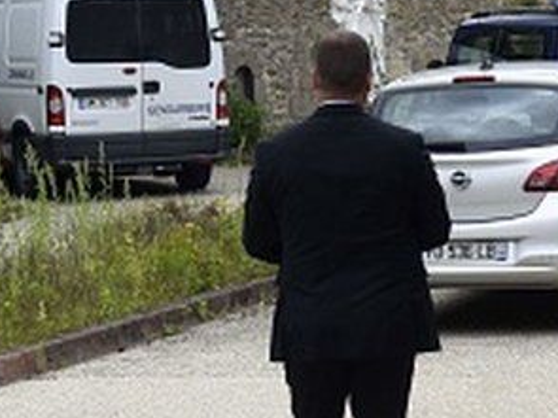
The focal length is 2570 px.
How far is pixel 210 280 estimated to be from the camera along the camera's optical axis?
1601 centimetres

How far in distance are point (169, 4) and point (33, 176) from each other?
216cm

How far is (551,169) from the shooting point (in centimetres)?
1423

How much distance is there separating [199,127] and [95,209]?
778 cm

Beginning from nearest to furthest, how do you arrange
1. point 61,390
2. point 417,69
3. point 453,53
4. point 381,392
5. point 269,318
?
point 381,392, point 61,390, point 269,318, point 453,53, point 417,69

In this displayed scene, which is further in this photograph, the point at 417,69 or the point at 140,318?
the point at 417,69

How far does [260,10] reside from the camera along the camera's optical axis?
3218 cm

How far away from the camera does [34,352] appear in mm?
13269

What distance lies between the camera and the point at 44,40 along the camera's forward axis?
24.8 metres

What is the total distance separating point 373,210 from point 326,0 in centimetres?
2442

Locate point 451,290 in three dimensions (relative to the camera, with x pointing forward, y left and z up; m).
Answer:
(16.62, -1.11, -0.53)

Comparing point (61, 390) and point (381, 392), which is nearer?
point (381, 392)

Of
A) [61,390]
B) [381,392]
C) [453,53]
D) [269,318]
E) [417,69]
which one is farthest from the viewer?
[417,69]

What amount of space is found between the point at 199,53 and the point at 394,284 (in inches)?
719

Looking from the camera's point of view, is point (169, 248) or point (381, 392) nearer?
point (381, 392)

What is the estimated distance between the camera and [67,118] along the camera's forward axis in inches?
976

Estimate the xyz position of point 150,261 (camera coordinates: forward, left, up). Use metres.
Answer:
(15.72, 0.78, -0.32)

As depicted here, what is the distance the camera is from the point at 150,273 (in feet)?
51.3

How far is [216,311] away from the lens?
1561 centimetres

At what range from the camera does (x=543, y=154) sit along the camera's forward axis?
14306mm

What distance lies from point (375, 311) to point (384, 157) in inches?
17.6

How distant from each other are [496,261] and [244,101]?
17.4 m

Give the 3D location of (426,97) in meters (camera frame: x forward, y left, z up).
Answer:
(14.99, -0.86, 0.65)
